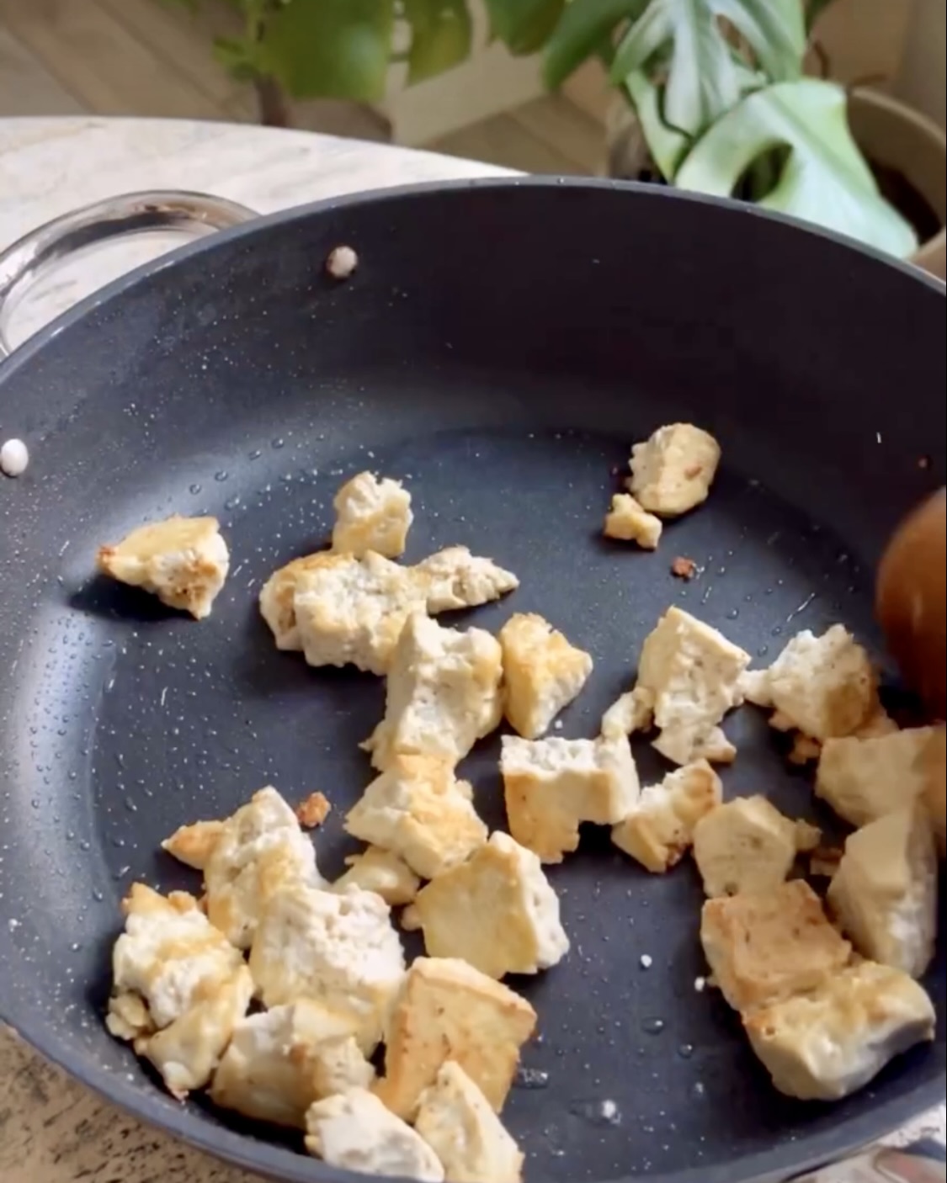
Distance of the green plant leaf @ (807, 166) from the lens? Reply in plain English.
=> The camera sees the green plant leaf @ (807, 166) at a depth of 83.5 cm.
